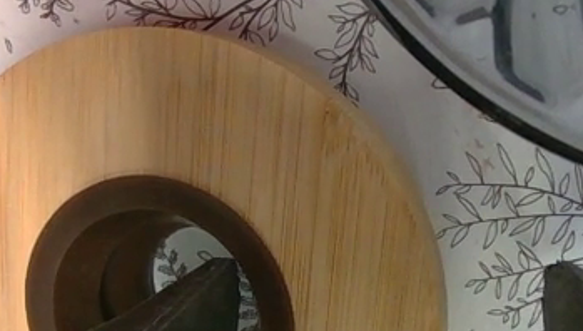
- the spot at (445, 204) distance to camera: 0.157 m
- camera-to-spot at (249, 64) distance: 0.139 m
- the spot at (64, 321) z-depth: 0.165 m
